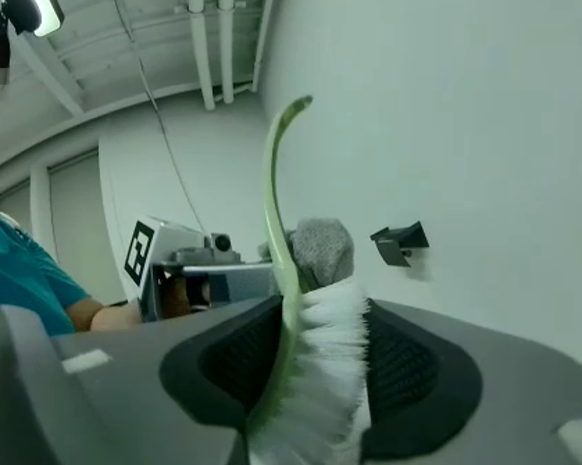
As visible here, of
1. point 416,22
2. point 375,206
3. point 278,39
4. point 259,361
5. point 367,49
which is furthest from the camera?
point 278,39

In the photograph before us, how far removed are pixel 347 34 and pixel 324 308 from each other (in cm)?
88.3

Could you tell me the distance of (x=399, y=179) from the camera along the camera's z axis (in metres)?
0.633

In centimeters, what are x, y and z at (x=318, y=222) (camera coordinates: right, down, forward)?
(1.8, -0.6, 13.5)

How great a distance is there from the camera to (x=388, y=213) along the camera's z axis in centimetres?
75.3

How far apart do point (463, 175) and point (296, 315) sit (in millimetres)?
563

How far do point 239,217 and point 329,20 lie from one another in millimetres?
1416

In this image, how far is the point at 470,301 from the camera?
526 mm

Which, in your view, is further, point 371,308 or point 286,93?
point 286,93

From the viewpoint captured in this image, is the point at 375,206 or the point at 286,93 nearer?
the point at 375,206

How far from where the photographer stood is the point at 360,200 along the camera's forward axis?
89.7 centimetres

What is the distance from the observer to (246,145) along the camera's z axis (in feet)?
5.621

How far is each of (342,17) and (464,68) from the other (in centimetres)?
53.4

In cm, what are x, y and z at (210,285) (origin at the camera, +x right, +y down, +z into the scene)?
(-5.8, 3.8, 15.0)

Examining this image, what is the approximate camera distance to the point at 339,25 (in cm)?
54.9

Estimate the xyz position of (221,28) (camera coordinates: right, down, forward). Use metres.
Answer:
(-0.487, -1.205, 0.918)

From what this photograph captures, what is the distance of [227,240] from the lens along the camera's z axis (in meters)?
0.226

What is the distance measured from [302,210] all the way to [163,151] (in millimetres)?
1286

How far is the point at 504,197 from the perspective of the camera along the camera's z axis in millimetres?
331

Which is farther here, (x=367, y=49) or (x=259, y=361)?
(x=367, y=49)

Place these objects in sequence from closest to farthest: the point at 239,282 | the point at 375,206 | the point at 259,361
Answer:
the point at 259,361, the point at 239,282, the point at 375,206

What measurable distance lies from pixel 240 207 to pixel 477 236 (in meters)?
1.543

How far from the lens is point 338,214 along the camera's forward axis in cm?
114.4
